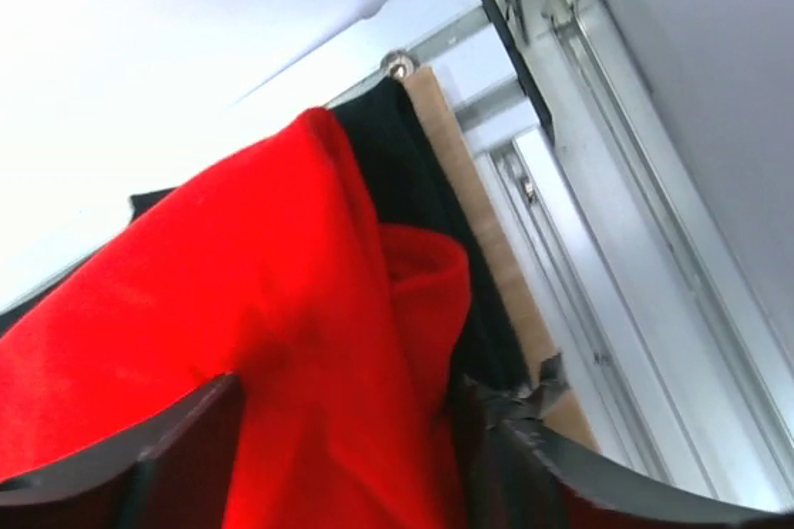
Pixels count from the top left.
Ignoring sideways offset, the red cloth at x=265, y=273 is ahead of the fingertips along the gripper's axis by 17 mm.
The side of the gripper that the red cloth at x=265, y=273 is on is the left.
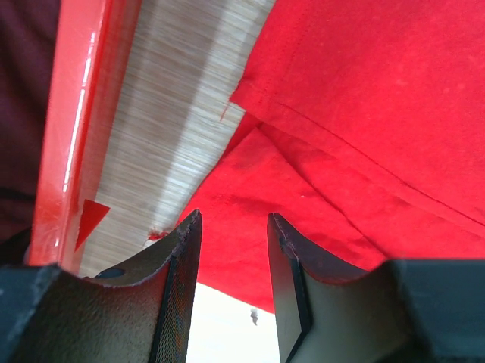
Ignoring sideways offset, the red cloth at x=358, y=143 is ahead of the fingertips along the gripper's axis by 47 mm.
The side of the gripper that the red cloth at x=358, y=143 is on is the right.
